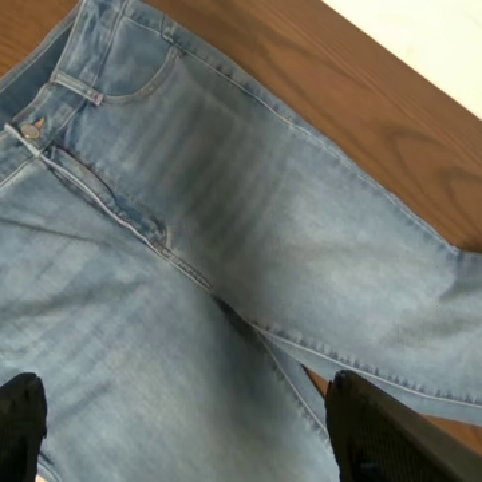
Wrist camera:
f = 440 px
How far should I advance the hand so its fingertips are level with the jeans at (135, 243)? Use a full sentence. Depth-wise, along the approach, the jeans at (135, 243) lie in front of the fingers by 0.305 m.
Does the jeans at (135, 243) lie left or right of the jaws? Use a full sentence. The lateral correction needed for the jeans at (135, 243) is to the left.
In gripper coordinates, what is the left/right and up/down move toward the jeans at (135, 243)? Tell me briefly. You'd move 0.050 m to the left and 0.114 m down.
